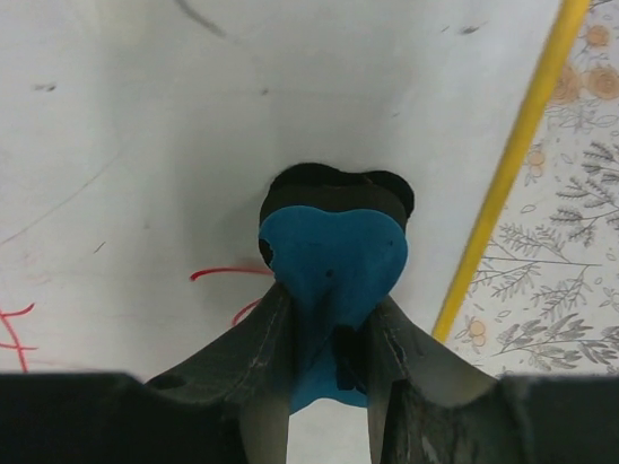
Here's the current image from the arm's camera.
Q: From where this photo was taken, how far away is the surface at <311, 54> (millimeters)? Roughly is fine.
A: By my estimate, the surface at <311, 54> is 105 mm from the camera.
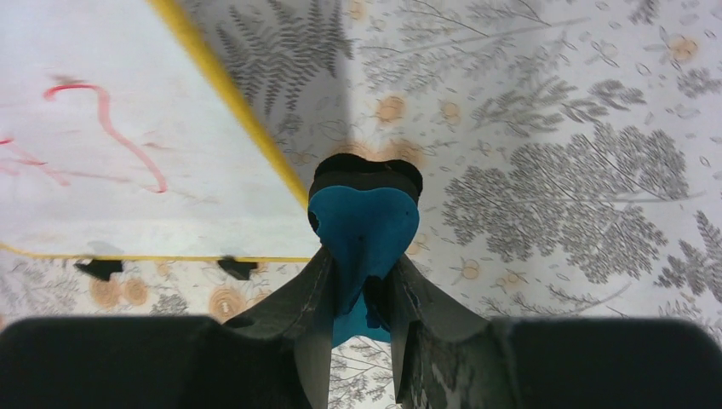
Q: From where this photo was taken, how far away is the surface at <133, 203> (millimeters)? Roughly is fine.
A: By my estimate, the surface at <133, 203> is 232 mm from the camera.
